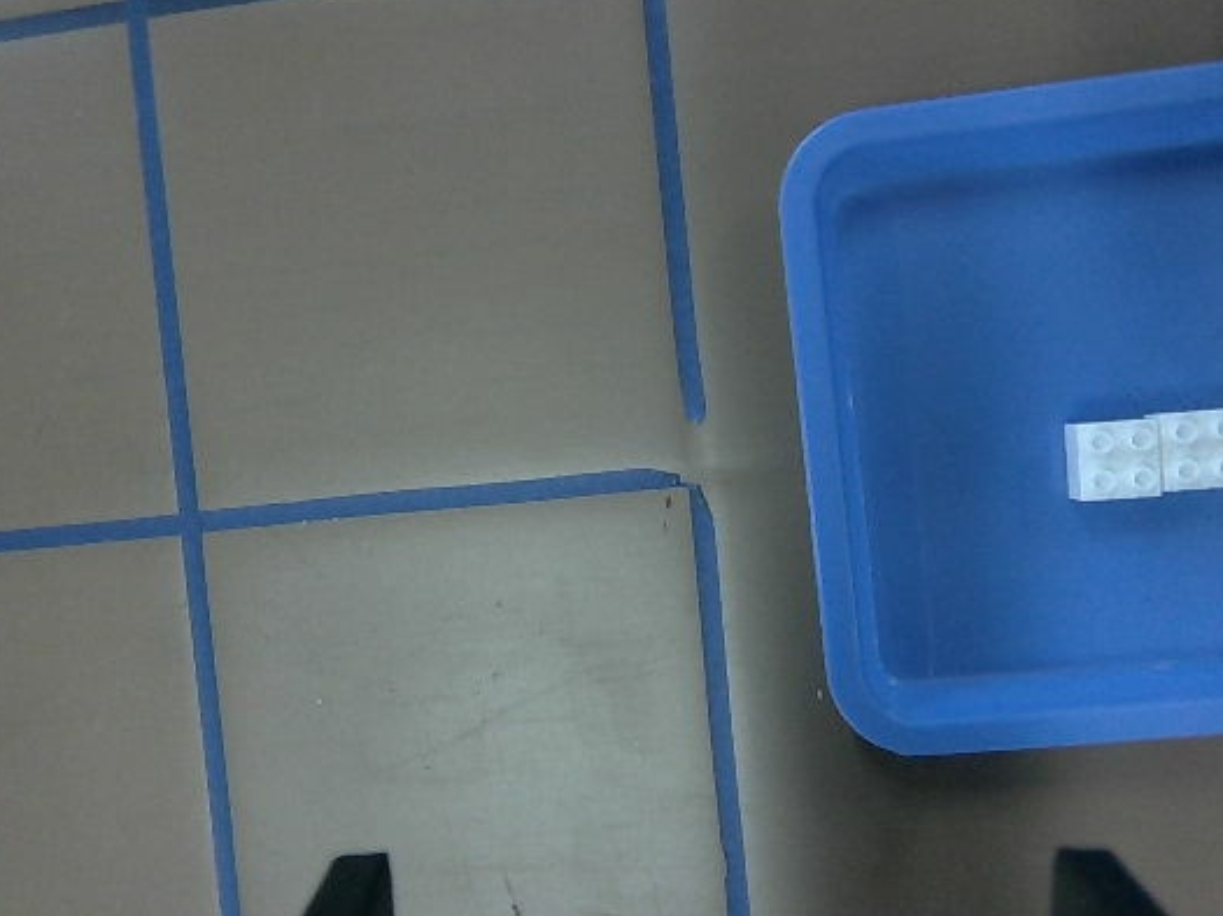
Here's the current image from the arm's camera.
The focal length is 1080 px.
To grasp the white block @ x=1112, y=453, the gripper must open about four centimetres.
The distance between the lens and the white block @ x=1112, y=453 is forty-four centimetres.
